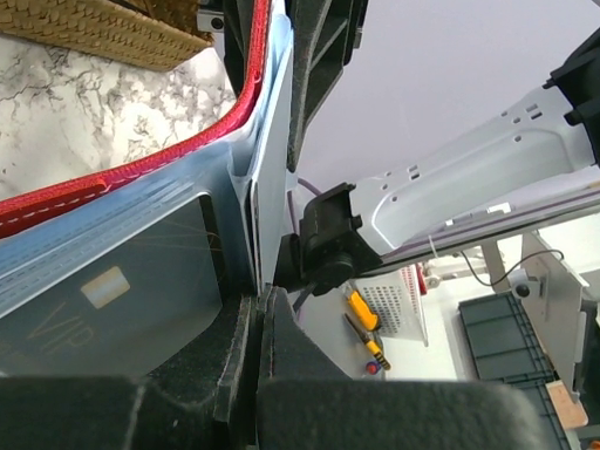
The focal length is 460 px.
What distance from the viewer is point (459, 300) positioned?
2859mm

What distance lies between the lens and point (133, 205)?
0.089 metres

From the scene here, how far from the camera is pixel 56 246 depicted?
0.084 metres

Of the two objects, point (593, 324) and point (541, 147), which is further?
point (593, 324)

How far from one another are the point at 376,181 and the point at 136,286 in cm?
36.9

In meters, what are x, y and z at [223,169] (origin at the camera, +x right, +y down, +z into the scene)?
(-0.017, -0.012, 0.099)

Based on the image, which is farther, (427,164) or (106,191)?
(427,164)

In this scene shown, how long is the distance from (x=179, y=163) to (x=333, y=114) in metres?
0.652

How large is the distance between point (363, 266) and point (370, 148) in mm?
338

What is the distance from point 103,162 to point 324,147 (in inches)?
18.08

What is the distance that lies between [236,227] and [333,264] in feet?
1.081

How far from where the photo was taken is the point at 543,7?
592mm

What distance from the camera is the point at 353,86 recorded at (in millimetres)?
690

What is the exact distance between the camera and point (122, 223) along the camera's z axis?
89 millimetres

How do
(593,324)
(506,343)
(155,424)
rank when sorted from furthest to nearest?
(506,343), (593,324), (155,424)

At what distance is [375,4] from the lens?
620mm

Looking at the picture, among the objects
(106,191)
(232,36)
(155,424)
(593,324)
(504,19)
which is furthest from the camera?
(593,324)

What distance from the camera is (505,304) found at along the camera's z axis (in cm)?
266.0

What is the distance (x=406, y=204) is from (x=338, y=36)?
8.94 inches

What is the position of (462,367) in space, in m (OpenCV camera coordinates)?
(0.909, 0.800, 2.579)

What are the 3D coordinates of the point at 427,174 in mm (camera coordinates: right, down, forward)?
(112, -45, 411)

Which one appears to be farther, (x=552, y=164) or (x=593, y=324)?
(x=593, y=324)

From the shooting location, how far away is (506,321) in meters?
2.590
